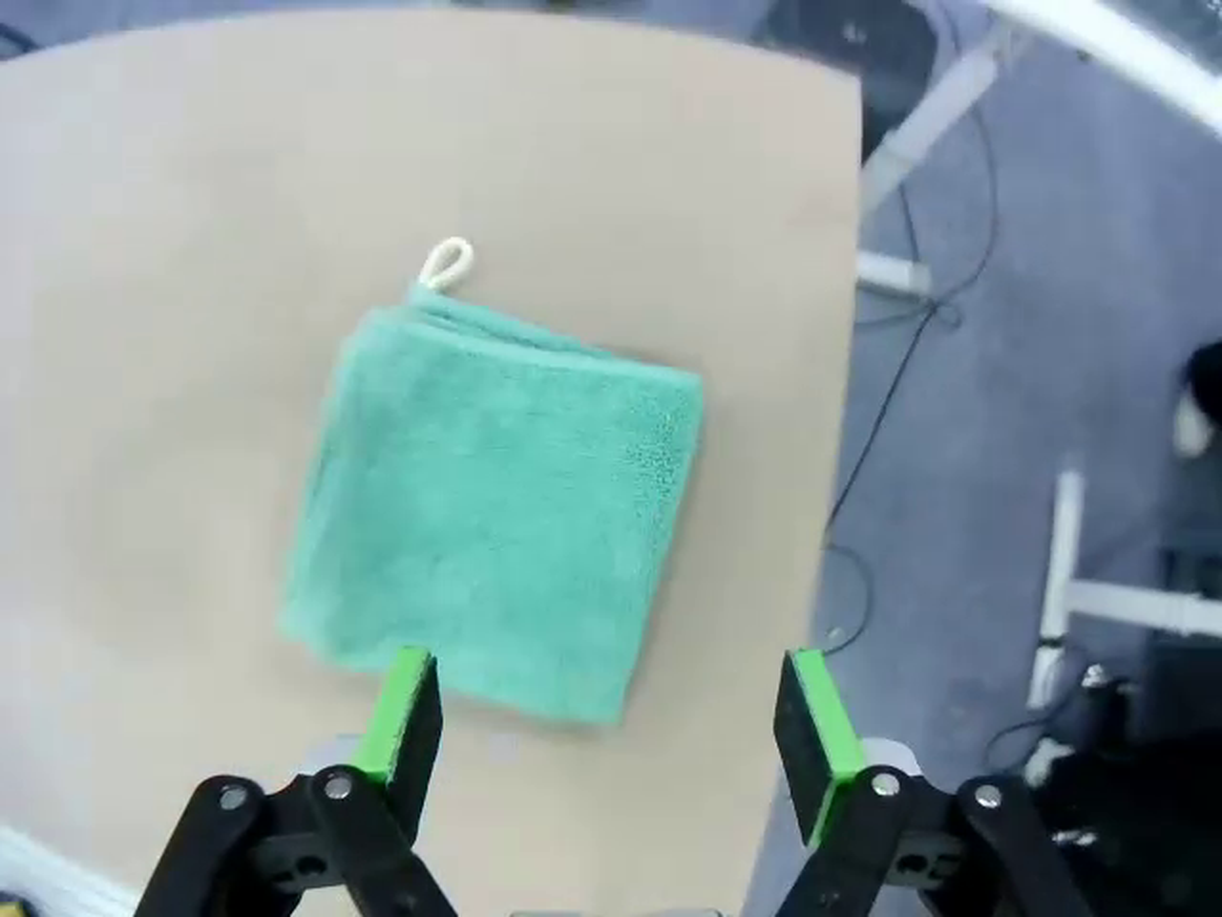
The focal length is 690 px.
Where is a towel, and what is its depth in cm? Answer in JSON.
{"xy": [499, 511], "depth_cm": 31.6}
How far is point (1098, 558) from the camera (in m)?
1.28
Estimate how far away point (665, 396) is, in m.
0.32
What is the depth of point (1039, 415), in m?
1.28
